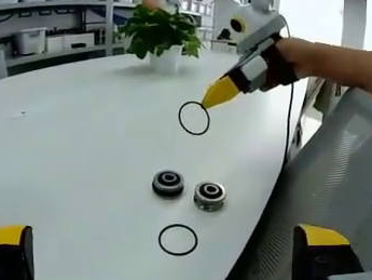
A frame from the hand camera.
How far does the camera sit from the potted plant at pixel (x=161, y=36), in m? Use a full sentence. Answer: Seen from the camera, the potted plant at pixel (x=161, y=36) lies at a depth of 0.869 m.
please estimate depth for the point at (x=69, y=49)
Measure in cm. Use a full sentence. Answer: The distance from the camera to the point at (x=69, y=49) is 213.1 cm.
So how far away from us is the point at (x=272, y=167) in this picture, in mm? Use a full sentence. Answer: Measured from the camera, the point at (x=272, y=167) is 385 mm away.
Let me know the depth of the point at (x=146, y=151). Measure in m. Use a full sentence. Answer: From the viewpoint of this photo, the point at (x=146, y=151) is 0.402 m away.
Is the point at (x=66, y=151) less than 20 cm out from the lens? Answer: No
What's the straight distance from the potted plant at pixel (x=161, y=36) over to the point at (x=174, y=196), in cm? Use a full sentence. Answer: The estimated distance from the point at (x=174, y=196) to the potted plant at pixel (x=161, y=36) is 76.2 cm.
